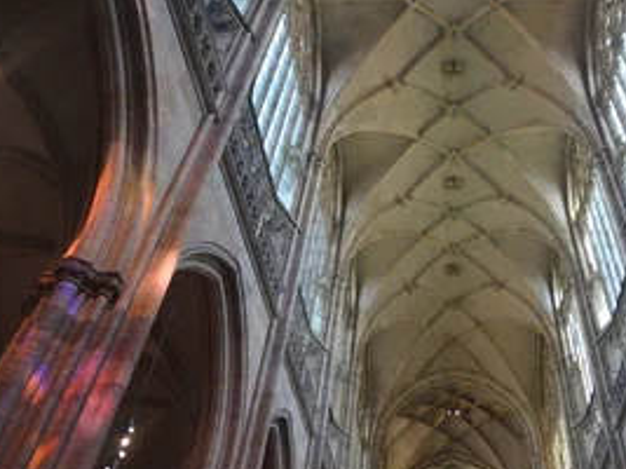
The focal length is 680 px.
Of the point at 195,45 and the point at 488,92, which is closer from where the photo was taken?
the point at 195,45

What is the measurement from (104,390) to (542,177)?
1583 centimetres

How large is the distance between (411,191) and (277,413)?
9.65 meters

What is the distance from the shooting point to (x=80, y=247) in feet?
21.5

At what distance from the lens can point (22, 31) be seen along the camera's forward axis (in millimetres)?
8307

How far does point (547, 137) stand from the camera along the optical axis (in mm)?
18836

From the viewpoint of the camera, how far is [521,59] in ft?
55.7

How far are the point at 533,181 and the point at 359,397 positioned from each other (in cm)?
951

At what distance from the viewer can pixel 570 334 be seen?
748 inches

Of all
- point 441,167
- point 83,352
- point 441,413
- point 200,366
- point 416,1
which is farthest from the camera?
point 441,413

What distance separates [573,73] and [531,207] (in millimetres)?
4507

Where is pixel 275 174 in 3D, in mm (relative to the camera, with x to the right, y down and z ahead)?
(-616, -1112, 13824)

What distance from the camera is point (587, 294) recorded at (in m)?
16.3

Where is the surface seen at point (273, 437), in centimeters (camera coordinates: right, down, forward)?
(-71, 384, 1286)

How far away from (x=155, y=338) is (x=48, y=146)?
12.5ft

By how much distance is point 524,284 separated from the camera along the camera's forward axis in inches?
842

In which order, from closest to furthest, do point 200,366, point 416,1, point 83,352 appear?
point 83,352 < point 200,366 < point 416,1

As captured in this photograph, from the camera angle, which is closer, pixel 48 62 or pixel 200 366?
pixel 48 62

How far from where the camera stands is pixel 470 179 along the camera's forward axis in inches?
788

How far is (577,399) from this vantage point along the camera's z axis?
693 inches

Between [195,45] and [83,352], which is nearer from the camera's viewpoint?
[83,352]

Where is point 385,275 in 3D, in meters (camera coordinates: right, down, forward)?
(2.43, 1.35, 22.08)

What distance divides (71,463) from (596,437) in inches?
547
